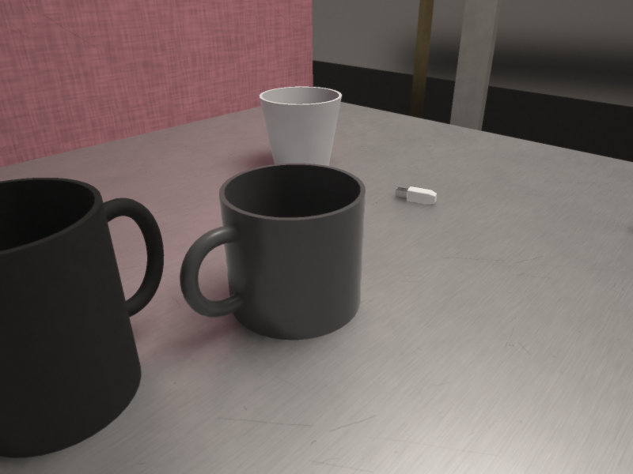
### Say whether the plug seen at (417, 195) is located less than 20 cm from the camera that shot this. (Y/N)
N

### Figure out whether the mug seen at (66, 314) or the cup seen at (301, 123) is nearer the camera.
The mug, by the look of it.

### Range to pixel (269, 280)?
Estimated at 28.4 cm.

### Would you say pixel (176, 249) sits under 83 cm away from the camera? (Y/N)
Y

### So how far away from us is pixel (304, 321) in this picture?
Estimated at 29.7 cm.

